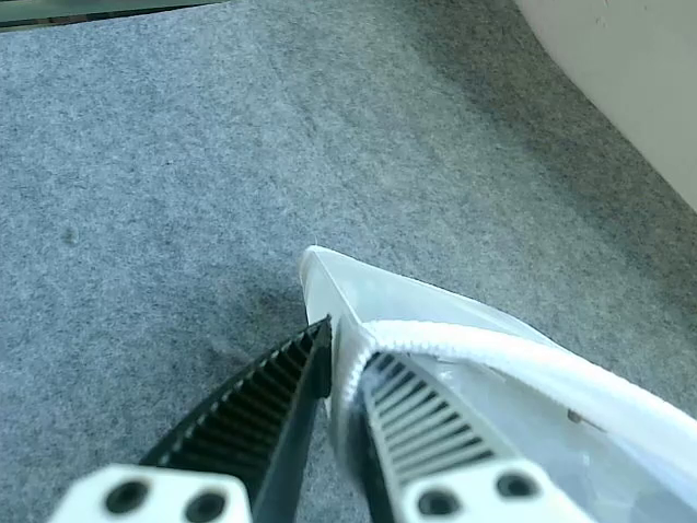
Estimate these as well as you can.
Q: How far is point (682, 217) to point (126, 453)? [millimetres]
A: 470
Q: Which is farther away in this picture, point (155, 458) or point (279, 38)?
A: point (279, 38)
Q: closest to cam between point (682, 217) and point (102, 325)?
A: point (102, 325)
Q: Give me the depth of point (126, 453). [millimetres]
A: 249
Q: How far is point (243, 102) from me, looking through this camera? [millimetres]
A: 383
